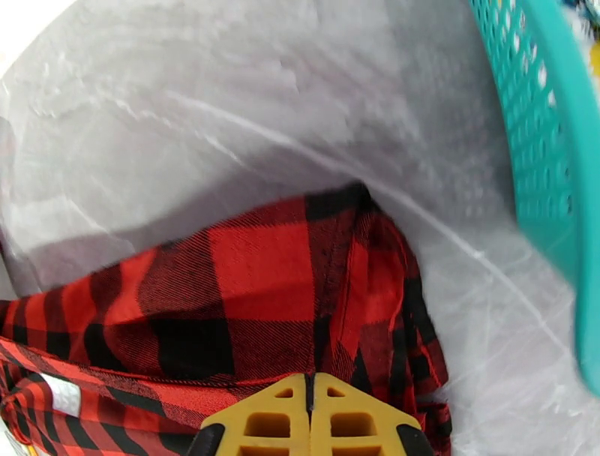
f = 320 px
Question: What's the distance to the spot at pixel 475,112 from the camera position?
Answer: 141mm

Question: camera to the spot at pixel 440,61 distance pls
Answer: 143mm

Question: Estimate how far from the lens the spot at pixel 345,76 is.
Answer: 153mm

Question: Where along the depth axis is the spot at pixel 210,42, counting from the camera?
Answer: 166mm

